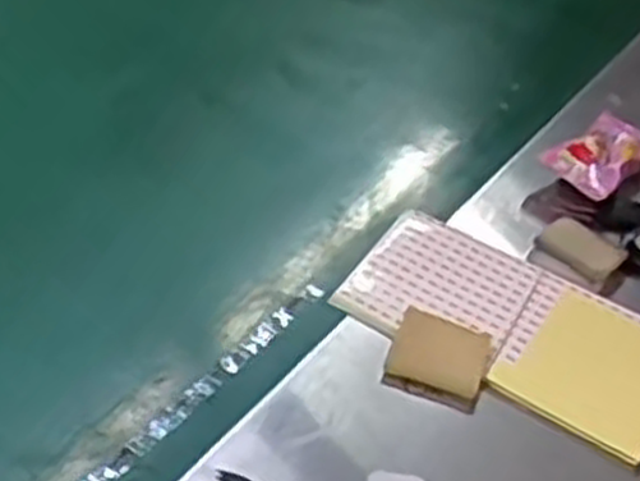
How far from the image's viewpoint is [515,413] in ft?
2.021

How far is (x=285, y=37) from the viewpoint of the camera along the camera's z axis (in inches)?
36.69

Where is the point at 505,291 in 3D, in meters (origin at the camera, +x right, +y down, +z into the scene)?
(0.126, 0.035, 0.696)

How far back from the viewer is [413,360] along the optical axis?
62.2 centimetres

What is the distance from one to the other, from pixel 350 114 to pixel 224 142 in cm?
11.1

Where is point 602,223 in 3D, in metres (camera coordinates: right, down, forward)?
(0.207, -0.012, 0.761)

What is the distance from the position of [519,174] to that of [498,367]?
22.3 centimetres

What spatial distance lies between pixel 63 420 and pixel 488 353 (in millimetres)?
265

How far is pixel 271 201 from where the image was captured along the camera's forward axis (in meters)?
0.799

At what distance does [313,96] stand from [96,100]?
18.5cm

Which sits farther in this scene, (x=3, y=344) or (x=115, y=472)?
(x=3, y=344)

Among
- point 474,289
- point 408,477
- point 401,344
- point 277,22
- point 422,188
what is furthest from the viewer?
point 277,22

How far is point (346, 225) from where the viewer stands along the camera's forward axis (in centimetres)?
75.4

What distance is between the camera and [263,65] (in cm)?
89.4

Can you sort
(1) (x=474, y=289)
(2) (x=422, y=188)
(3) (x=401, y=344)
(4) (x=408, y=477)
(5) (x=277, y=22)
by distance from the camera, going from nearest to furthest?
(4) (x=408, y=477), (3) (x=401, y=344), (1) (x=474, y=289), (2) (x=422, y=188), (5) (x=277, y=22)

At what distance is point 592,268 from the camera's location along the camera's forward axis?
28.00 inches

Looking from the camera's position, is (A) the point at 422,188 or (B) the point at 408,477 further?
(A) the point at 422,188

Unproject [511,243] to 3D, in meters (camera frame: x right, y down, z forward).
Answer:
(0.146, 0.003, 0.785)

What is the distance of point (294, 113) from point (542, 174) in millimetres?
208

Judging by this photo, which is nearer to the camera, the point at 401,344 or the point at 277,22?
the point at 401,344

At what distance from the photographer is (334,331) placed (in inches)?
25.16

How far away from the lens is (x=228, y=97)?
849 millimetres

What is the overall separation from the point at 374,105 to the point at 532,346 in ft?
1.011
